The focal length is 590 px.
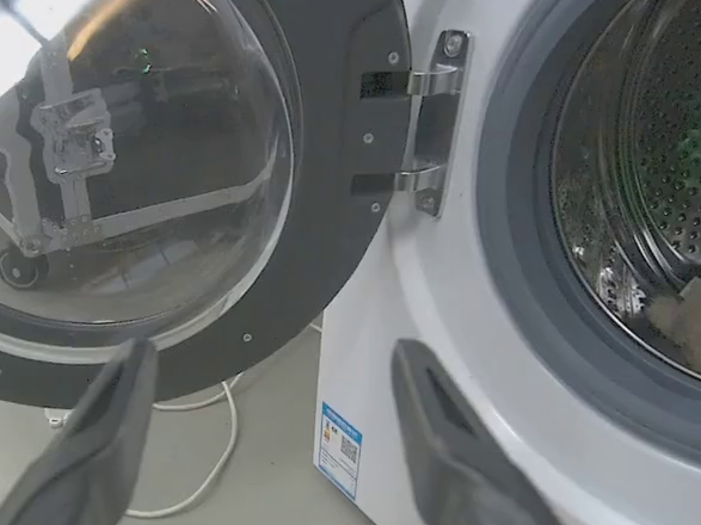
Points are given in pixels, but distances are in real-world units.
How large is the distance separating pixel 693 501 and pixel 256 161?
36.7cm

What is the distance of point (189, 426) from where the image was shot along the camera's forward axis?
82.4 centimetres

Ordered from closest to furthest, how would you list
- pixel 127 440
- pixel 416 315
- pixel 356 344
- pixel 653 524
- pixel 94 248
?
pixel 127 440, pixel 94 248, pixel 653 524, pixel 416 315, pixel 356 344

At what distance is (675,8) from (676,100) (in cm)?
9.7

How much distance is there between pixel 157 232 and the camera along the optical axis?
1.270 feet

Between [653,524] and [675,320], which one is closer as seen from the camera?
[653,524]

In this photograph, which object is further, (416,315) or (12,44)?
(416,315)

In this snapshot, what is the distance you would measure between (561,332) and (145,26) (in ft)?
1.173

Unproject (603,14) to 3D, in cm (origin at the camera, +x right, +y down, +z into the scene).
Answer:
(15.2, -14.9, 39.4)

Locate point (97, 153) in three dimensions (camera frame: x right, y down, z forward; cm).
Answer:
(-16.0, -7.0, 35.9)

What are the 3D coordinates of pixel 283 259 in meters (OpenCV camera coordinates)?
(-0.054, -0.002, 0.467)

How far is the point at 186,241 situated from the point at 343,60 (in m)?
0.164

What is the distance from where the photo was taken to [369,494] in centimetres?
65.3

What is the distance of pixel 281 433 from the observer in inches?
32.66

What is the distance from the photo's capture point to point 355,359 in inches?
24.20

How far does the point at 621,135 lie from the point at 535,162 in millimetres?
357

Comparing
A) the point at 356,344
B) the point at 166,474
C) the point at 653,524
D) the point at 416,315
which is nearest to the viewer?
the point at 653,524

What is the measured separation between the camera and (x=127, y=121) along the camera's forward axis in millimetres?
357

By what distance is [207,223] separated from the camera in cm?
39.4

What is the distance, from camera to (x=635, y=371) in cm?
46.0

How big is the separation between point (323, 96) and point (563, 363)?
0.265 m

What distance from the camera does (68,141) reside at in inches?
13.85
